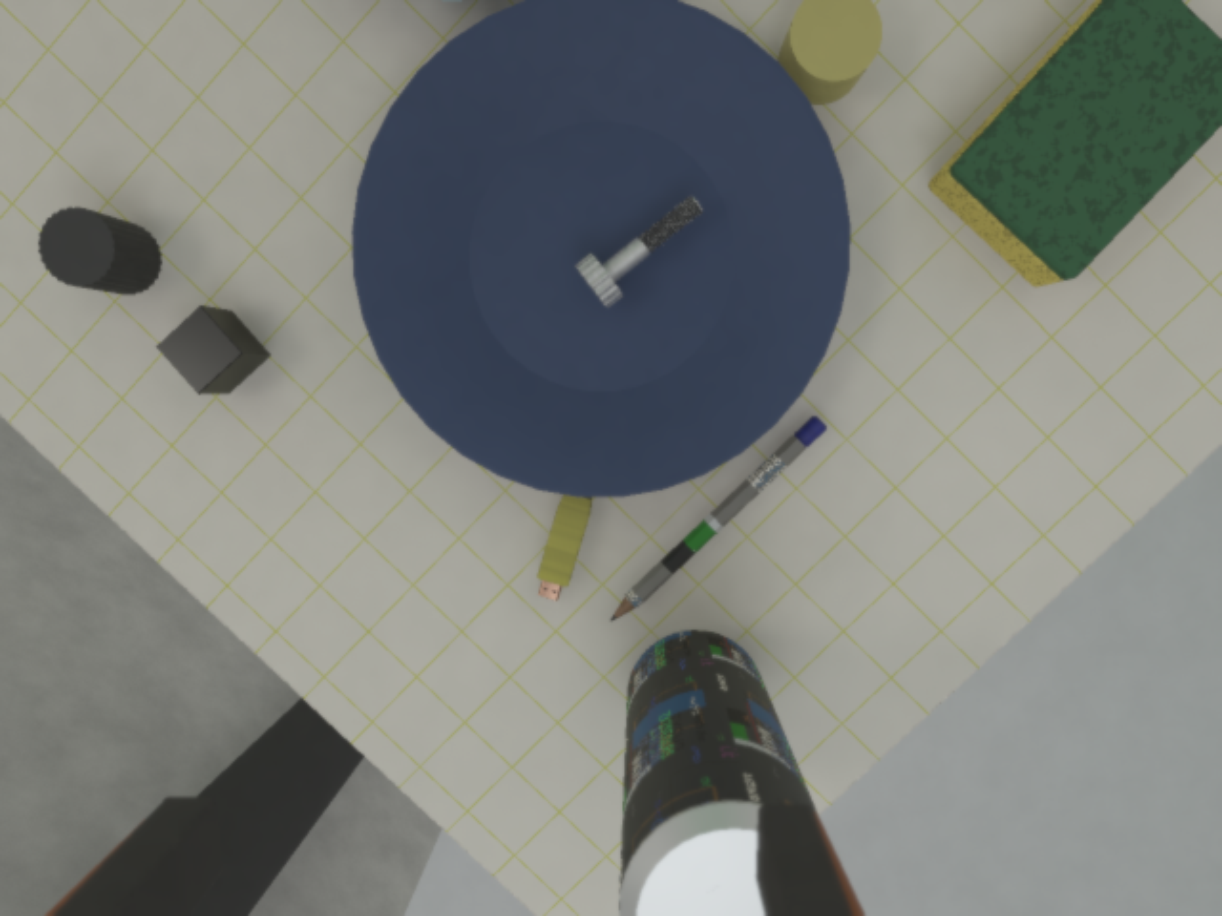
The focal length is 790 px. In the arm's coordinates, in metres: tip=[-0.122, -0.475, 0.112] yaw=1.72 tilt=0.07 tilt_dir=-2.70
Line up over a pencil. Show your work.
Pencil: at (720, 516)
Where the gripper would land: (576, 569)
Offset right in the picture ≈ 0.055 m
Offset up in the picture ≈ 0.023 m
Picture right, in the arm's axes = (cos(yaw), sin(yaw)) = (cos(1.72), sin(1.72)) = (-0.149, 0.989)
Picture up, in the arm's axes = (-sin(yaw), cos(yaw)) = (-0.989, -0.149)
Move = offset right · picture right + offset up · picture up = 0.055 · (-0.149, 0.989) + 0.023 · (-0.989, -0.149) = (-0.031, 0.051) m
New position = tip + move = (-0.122, -0.475) + (-0.031, 0.051) = (-0.153, -0.424) m
Length of the move = √((-0.031)² + 0.051²) = 0.060 m
Lined up already (within 0.02 m)? 0.060 ≥ 0.02, so no
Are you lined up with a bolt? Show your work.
Bolt: at (634, 252)
Where the gripper would land: (576, 569)
Offset right in the picture ≈ 0.022 m
Offset up in the picture ≈ 0.119 m
Picture right, in the arm's axes = (cos(yaw), sin(yaw)) = (cos(1.72), sin(1.72)) = (-0.149, 0.989)
Picture up, in the arm's axes = (-sin(yaw), cos(yaw)) = (-0.989, -0.149)
Move = offset right · picture right + offset up · picture up = 0.022 · (-0.149, 0.989) + 0.119 · (-0.989, -0.149) = (-0.121, 0.004) m
New position = tip + move = (-0.122, -0.475) + (-0.121, 0.004) = (-0.243, -0.471) m
Length of the move = √((-0.121)² + 0.004²) = 0.121 m
Lined up (within 0.02 m)? 0.121 ≥ 0.02, so no
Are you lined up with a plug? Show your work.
Plug: at (564, 544)
Where the gripper would land: (576, 569)
Offset right in the picture ≈ -0.003 m
Offset up in the picture ≈ 0.012 m
Picture right, in the arm's axes = (cos(yaw), sin(yaw)) = (cos(1.72), sin(1.72)) = (-0.149, 0.989)
Picture up, in the arm's axes = (-sin(yaw), cos(yaw)) = (-0.989, -0.149)
Move = offset right · picture right + offset up · picture up = -0.003 · (-0.149, 0.989) + 0.012 · (-0.989, -0.149) = (-0.011, -0.005) m
New position = tip + move = (-0.122, -0.475) + (-0.011, -0.005) = (-0.133, -0.480) m
Length of the move = √((-0.011)² + (-0.005)²) = 0.012 m
Lined up (within 0.02 m)? 0.012 < 0.02, so yes
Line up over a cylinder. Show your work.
Cylinder: at (831, 46)
Where the gripper would land: (576, 569)
Offset right in the picture ≈ 0.087 m
Offset up in the picture ≈ 0.186 m
Picture right, in the arm's axes = (cos(yaw), sin(yaw)) = (cos(1.72), sin(1.72)) = (-0.149, 0.989)
Picture up, in the arm's axes = (-sin(yaw), cos(yaw)) = (-0.989, -0.149)
Move = offset right · picture right + offset up · picture up = 0.087 · (-0.149, 0.989) + 0.186 · (-0.989, -0.149) = (-0.197, 0.058) m
New position = tip + move = (-0.122, -0.475) + (-0.197, 0.058) = (-0.319, -0.417) m
Length of the move = √((-0.197)² + 0.058²) = 0.205 m
Lined up already (within 0.02 m)? 0.205 ≥ 0.02, so no
